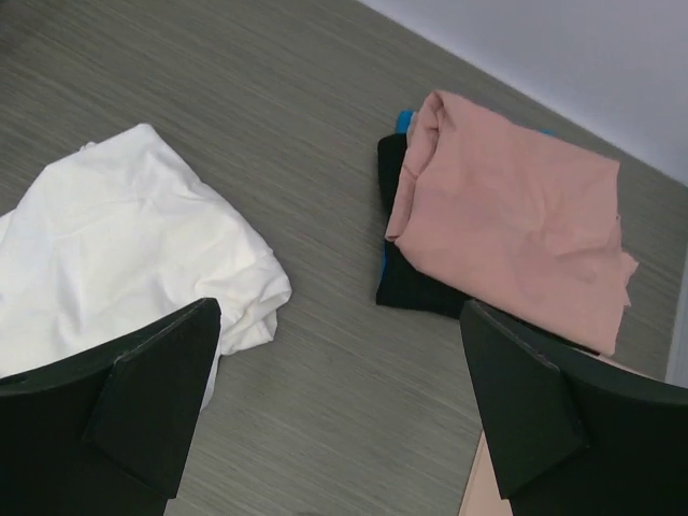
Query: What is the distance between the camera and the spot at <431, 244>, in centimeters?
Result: About 37.8 centimeters.
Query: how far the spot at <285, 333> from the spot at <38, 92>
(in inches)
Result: About 13.7 inches.
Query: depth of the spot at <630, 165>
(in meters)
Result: About 0.562 meters.
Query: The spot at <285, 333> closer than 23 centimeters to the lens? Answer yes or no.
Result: No.
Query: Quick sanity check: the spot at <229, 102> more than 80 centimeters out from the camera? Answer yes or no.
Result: No.
